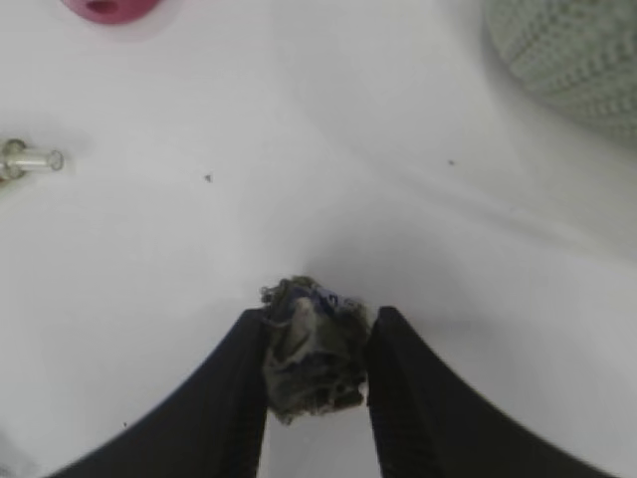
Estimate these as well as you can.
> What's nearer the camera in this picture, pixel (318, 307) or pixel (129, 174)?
pixel (318, 307)
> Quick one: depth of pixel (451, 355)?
approximately 5.2 in
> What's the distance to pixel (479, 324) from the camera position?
approximately 5.2 in
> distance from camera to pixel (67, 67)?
approximately 5.5 in
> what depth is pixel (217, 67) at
approximately 5.4 in
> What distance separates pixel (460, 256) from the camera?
approximately 5.2 in
